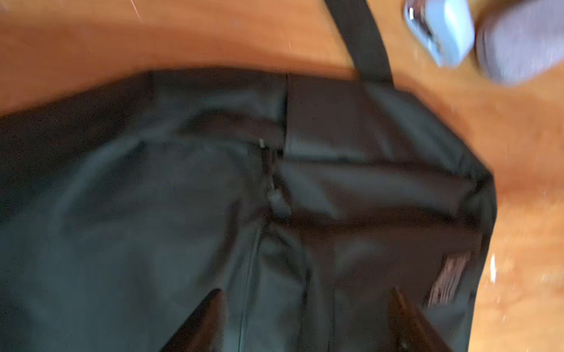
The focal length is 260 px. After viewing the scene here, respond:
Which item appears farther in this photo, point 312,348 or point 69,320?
point 312,348

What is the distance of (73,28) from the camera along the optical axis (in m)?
0.152

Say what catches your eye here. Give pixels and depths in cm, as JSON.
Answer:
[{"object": "student bag", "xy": [166, 230], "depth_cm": 17.2}]

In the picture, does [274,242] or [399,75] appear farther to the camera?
[399,75]

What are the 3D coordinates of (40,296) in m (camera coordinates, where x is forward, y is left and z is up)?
(0.162, 0.132, -0.061)

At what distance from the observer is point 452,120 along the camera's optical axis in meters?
0.236

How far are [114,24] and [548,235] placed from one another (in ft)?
1.603

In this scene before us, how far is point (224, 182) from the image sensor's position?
0.176 m

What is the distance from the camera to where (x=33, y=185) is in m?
0.150

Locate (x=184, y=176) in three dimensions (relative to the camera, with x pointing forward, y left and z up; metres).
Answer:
(0.171, 0.060, 0.001)

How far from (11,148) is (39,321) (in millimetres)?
90

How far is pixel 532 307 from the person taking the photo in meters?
0.331

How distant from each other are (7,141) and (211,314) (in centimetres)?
14.9

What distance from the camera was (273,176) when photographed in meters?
0.177

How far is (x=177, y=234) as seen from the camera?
0.568 ft

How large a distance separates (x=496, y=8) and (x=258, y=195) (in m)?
0.276

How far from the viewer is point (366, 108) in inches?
7.48
